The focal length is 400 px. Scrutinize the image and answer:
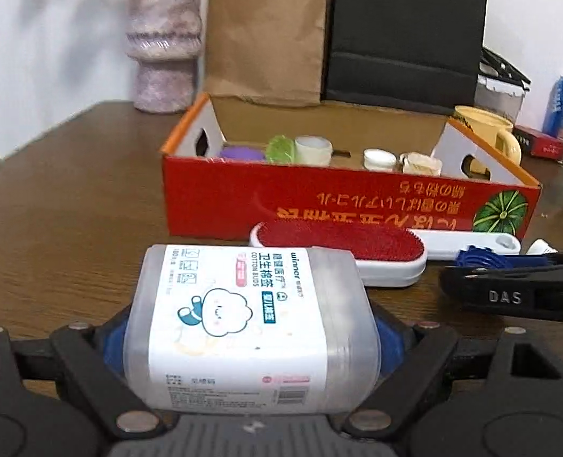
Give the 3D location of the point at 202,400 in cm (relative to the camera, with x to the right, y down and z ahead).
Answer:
(-2.2, 4.9, 10.4)

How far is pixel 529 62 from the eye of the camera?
64.0 cm

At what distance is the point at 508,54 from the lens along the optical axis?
63.8cm

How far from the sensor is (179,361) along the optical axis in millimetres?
102

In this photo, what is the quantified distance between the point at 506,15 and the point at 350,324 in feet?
2.545

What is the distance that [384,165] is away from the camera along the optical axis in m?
0.466

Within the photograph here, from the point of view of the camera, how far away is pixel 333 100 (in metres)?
0.611

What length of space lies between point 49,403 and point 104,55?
0.794m

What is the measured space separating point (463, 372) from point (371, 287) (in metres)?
0.191

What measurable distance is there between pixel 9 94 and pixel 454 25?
924 millimetres

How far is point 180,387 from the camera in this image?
0.337 feet

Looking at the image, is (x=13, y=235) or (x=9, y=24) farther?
(x=9, y=24)

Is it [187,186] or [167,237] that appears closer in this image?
[187,186]

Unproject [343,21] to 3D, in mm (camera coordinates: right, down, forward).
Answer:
(99, -315, 548)

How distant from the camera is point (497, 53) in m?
0.641

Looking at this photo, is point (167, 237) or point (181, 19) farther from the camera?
point (181, 19)

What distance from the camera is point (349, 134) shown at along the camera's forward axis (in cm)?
50.0

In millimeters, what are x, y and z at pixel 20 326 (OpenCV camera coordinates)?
(-164, 65, 208)

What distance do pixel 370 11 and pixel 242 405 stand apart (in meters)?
0.594

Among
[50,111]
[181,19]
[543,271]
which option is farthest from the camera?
[50,111]

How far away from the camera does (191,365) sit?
0.336ft

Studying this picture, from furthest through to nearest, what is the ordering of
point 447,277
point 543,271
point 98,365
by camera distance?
point 447,277 → point 543,271 → point 98,365

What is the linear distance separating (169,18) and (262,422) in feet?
2.051
